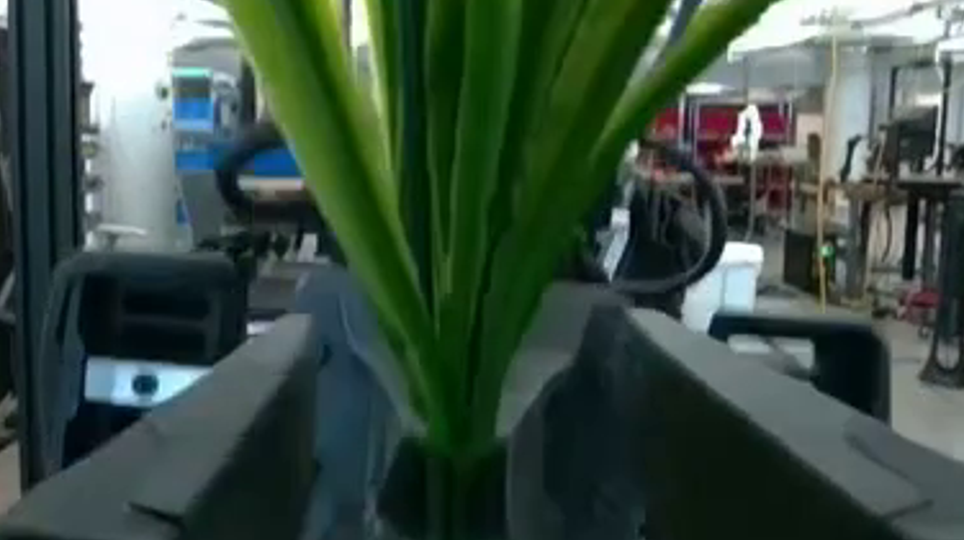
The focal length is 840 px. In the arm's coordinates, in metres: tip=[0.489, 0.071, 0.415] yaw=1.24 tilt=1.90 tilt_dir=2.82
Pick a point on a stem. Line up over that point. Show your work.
Stem: pixel (448, 479)
Where the gripper would land: (455, 357)
Gap right in the image ≈ 0.000 m
Gap up in the image ≈ 0.005 m (measured in the arm's xy plane; from this camera angle, the point appears below the landing spot)
Image right, in the arm's axes = (cos(yaw), sin(yaw)) = (cos(1.24), sin(1.24)) = (0.325, 0.946)
Image up, in the arm's axes = (-sin(yaw), cos(yaw)) = (-0.946, 0.325)
Move = gap right × image right + gap up × image up = 0.000 × (0.325, 0.946) + 0.005 × (-0.946, 0.325) = (-0.005, 0.002) m
Goal = tip + move = (0.489, 0.071) + (-0.005, 0.002) = (0.484, 0.073) m
Distance to move = √((-0.005)² + 0.002²) = 0.005 m
Already lined up (within 0.02 m)? 0.005 < 0.02, so yes
